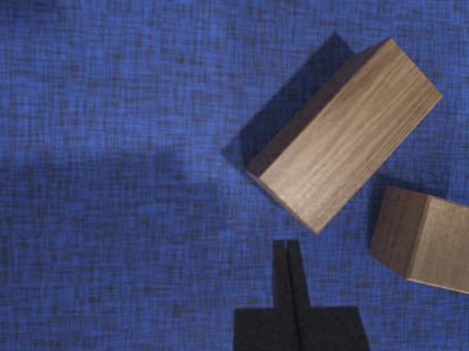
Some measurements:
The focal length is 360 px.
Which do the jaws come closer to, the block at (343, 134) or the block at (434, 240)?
block at (343, 134)

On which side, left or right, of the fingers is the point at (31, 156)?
left

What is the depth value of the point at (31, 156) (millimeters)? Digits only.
199

